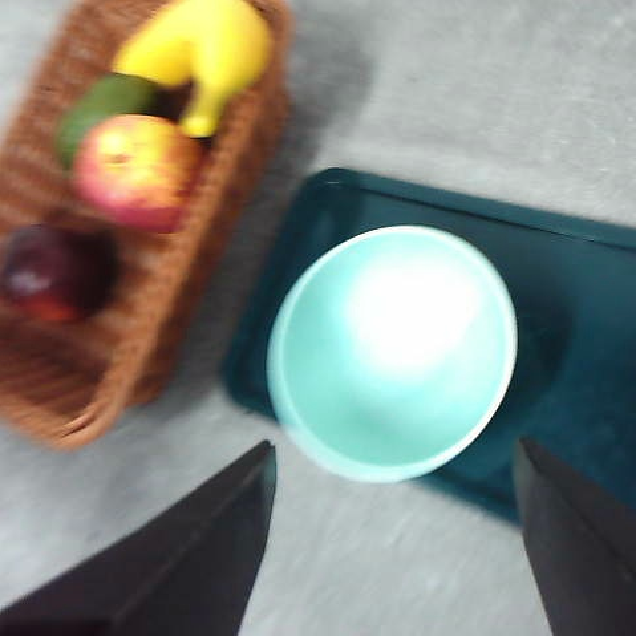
> A vertical line sweeps across the photo from left to right. Which does it reach last, the green fruit @ <106, 104> or the banana?
the banana
> Would the apple be on the left or right hand side of a person looking over the camera's shoulder?
left
> Reading the picture like a line of English text, which of the banana or the green fruit @ <106, 104> would you reach first?
the green fruit
> Between the wicker basket @ <157, 332> and the image centre, which has the larger pixel x-coordinate, the centre or the object?
the centre
